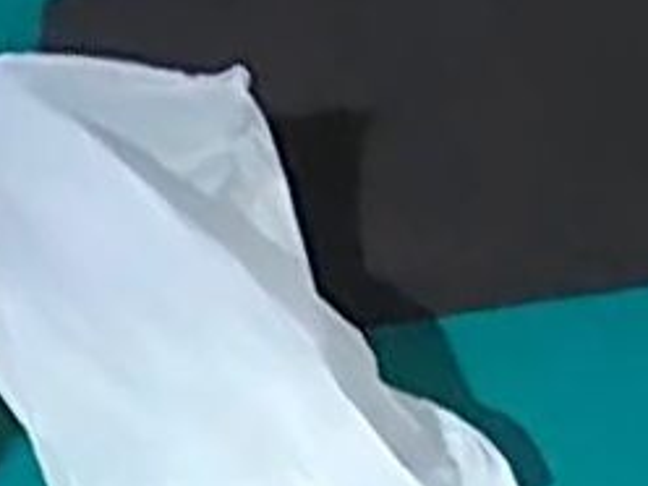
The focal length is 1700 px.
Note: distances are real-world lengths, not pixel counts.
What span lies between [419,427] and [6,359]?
4.89 inches

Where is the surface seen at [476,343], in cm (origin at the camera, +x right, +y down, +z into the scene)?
(5.1, 3.3, 56.2)

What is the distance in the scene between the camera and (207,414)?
0.459m

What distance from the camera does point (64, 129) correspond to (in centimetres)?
45.7

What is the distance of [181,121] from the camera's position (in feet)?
1.610

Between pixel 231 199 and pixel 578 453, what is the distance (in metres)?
0.133

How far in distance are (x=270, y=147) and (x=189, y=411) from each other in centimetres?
9.4

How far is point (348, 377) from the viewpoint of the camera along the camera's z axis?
0.504m

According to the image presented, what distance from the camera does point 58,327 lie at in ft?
1.631

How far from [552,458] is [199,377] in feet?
0.418

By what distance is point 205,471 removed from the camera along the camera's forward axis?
1.505 feet

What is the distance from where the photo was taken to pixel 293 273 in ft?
1.639

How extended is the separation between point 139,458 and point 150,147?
0.087 metres

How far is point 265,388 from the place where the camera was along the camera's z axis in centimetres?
44.9

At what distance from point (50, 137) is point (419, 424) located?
13.4cm

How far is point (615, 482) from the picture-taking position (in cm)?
51.3

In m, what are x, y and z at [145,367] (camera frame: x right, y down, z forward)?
(-0.049, 0.034, 0.468)

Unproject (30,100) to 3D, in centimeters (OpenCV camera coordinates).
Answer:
(-7.7, -3.7, 45.7)
